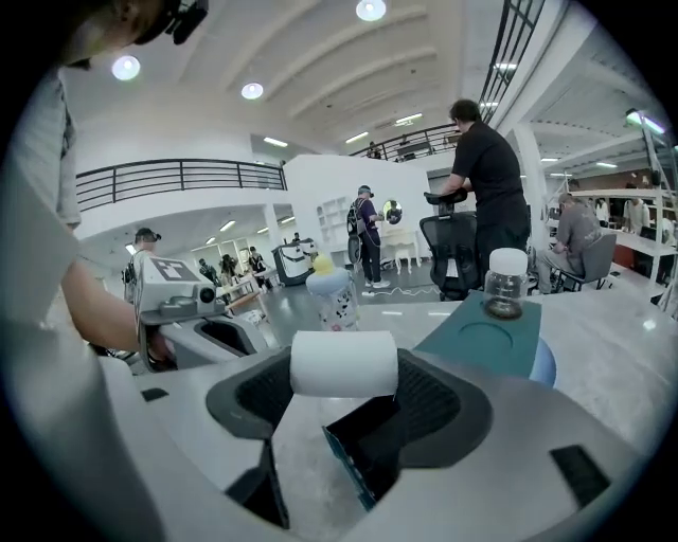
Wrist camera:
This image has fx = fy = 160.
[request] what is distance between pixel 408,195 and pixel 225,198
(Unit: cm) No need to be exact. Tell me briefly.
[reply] The estimated distance from pixel 225,198 to pixel 408,195 is 428 centimetres.
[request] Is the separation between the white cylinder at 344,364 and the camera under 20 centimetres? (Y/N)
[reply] Y
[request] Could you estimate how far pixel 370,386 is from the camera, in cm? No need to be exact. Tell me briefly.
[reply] In camera coordinates, pixel 370,386 has a depth of 8 centimetres.
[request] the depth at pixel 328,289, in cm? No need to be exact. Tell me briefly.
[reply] Pixel 328,289 appears at a camera distance of 28 centimetres.
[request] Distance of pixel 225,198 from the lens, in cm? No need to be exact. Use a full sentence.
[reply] The distance from the camera to pixel 225,198 comes out to 310 centimetres.
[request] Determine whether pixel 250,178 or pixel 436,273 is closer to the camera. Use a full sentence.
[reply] Of the two, pixel 250,178 and pixel 436,273, the one nearest the camera is pixel 436,273.
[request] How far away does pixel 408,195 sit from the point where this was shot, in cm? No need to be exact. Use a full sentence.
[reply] Relative to the camera, pixel 408,195 sits at a depth of 327 centimetres.
